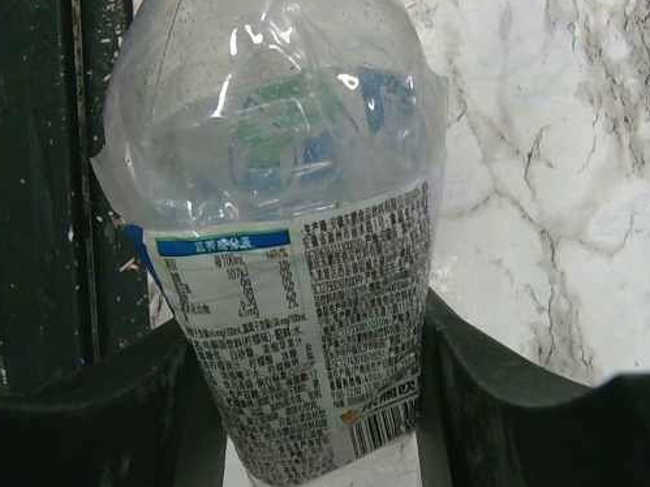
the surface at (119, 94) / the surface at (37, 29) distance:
225 millimetres.
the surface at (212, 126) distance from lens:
78 millimetres.
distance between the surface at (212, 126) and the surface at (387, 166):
28 millimetres.
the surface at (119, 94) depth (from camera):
82 millimetres.
